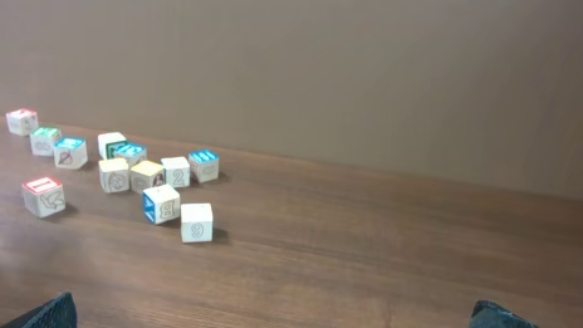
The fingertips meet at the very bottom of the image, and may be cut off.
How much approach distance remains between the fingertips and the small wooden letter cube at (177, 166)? 39.0 centimeters
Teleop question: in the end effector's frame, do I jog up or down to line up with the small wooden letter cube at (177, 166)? down
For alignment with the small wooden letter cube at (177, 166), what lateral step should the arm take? left by 12.0 centimeters
